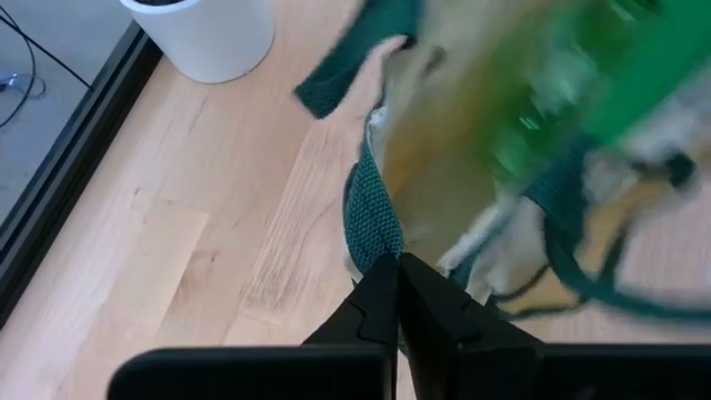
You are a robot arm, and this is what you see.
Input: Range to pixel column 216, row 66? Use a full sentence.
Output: The depth of pixel column 216, row 66 is 283 mm.
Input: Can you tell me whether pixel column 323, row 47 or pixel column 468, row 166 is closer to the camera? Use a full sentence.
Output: Comparing how far pixel column 323, row 47 and pixel column 468, row 166 are from the camera, the nearer is pixel column 468, row 166.
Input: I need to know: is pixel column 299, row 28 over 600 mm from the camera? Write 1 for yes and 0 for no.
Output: 0
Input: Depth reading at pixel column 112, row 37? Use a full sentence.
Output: The estimated depth of pixel column 112, row 37 from the camera is 1522 mm.
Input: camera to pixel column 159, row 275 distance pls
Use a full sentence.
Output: Seen from the camera, pixel column 159, row 275 lies at a depth of 248 mm.
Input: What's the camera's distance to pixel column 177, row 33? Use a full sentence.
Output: Looking through the camera, pixel column 177, row 33 is about 251 mm away.
